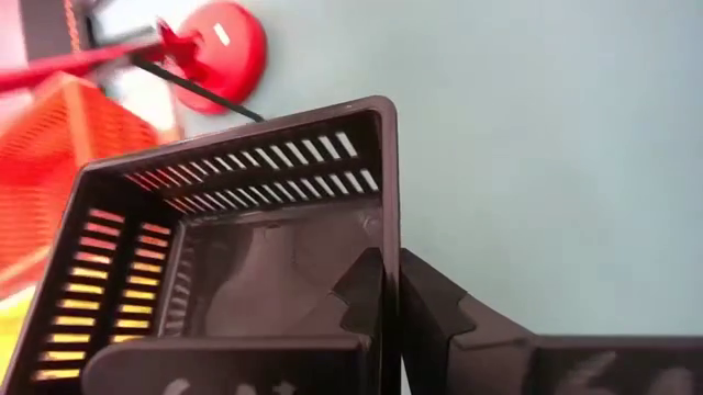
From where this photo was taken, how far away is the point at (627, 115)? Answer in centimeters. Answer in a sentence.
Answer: Relative to the camera, the point at (627, 115) sits at a depth of 30.3 centimeters.
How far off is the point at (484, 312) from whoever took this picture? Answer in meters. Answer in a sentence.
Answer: In this image, the depth of the point at (484, 312) is roughly 0.066 meters.
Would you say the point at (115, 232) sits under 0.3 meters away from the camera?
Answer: Yes
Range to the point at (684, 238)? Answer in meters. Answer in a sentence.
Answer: From the lens, the point at (684, 238) is about 0.282 meters away.
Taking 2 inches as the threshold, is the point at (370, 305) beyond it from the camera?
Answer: Yes
